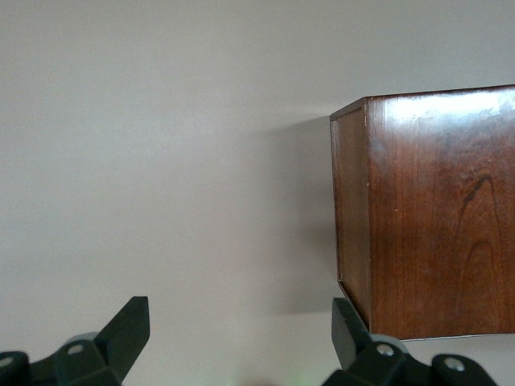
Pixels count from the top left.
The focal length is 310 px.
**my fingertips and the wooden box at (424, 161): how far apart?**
Roughly 14 in.

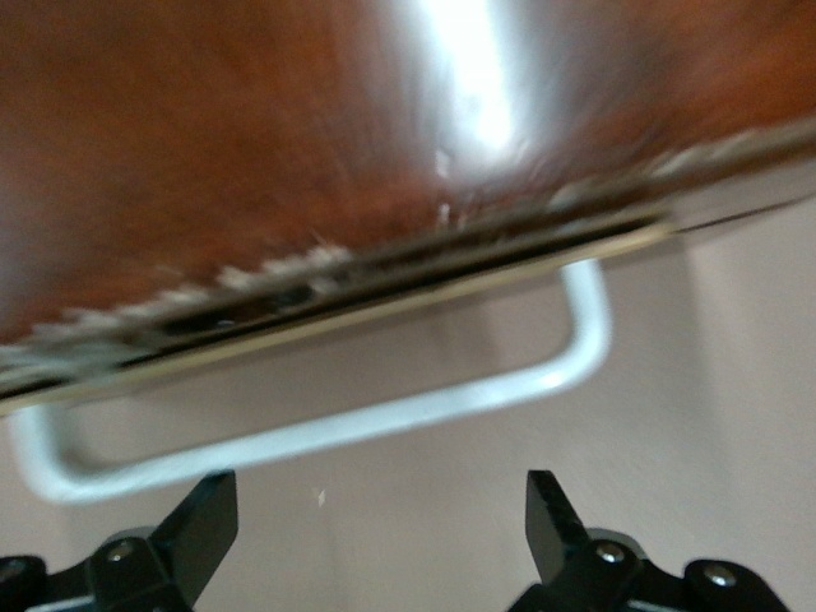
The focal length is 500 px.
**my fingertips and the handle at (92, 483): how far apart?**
Roughly 3 in.

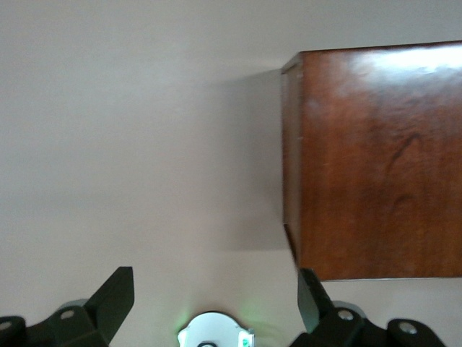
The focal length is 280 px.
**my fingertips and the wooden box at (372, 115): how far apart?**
Roughly 13 in.

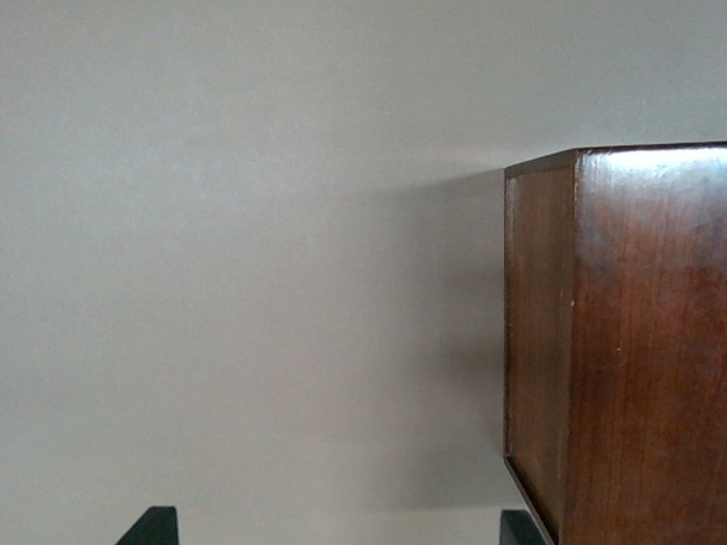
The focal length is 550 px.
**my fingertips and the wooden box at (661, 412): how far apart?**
Roughly 14 in.

